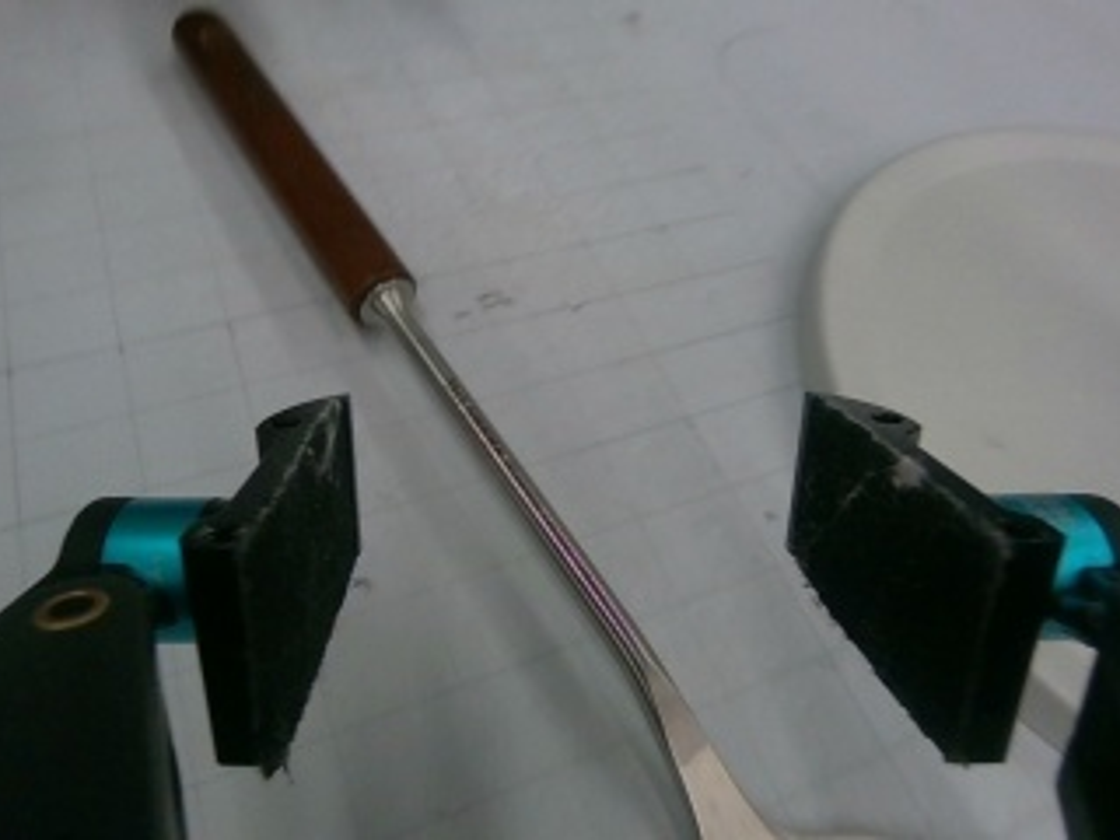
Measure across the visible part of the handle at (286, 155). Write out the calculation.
Physical size ≈ 1.7 cm
Opposite edges: (259, 176), (310, 139)
Size in pixels = √((310 - 259)² + (176 - 139)²) = 63 px
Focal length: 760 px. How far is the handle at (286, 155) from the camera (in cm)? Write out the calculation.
Distance from the camera = focal length × physical size / size in pixels = 760 × 1.7 / 63 = 20.5 cm
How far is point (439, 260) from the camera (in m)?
0.206
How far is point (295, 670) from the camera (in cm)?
7.7
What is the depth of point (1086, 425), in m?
0.177
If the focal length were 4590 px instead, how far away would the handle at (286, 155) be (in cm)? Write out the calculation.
Distance from the camera = focal length × physical size / size in pixels = 4590 × 1.7 / 63 = 123.9 cm
